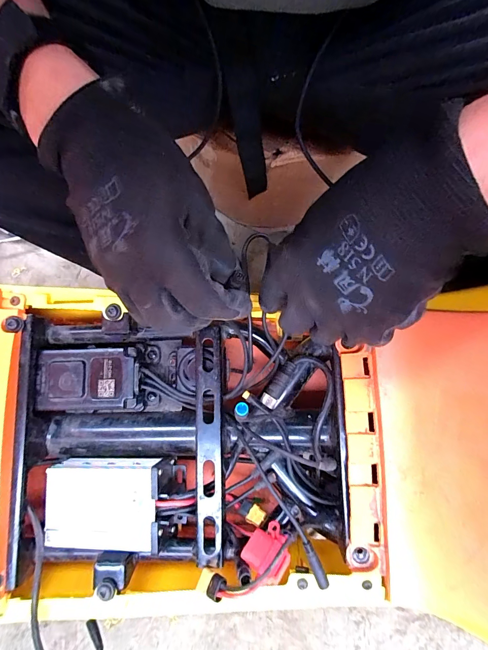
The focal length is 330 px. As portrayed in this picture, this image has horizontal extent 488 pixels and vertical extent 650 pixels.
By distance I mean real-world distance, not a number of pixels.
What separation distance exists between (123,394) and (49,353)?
0.269ft

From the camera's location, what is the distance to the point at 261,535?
0.847 feet

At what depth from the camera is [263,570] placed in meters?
0.240

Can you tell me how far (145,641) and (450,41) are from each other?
737 millimetres

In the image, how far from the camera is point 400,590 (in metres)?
0.238

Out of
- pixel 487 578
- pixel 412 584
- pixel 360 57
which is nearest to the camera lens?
pixel 487 578

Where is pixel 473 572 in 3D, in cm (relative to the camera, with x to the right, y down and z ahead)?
(14.1, 15.2, 20.0)

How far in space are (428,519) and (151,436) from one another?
23.1 centimetres

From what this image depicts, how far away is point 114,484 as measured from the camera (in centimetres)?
31.8

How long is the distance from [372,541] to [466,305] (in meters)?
0.191

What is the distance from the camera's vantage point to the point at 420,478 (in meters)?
0.226

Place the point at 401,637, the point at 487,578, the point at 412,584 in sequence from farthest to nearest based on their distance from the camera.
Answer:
the point at 401,637 > the point at 412,584 > the point at 487,578

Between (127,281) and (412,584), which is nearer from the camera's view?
(127,281)

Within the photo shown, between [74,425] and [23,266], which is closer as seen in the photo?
[74,425]

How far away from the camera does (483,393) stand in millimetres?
197

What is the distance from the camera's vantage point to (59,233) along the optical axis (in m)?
0.361

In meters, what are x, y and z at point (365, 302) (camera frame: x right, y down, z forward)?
(0.064, -0.012, 0.171)

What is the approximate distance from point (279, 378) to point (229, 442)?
7.7cm

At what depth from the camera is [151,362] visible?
32.8 cm

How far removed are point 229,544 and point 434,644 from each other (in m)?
0.397

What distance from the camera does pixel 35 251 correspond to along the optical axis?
61.6 centimetres

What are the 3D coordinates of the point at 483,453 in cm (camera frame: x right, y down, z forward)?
(14.2, 7.6, 19.2)

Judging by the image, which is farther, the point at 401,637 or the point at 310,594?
the point at 401,637
